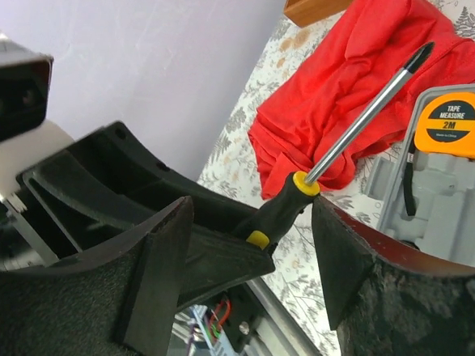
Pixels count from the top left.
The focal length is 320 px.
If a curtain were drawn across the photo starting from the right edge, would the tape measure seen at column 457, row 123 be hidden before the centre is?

yes

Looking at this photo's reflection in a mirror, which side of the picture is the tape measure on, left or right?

left

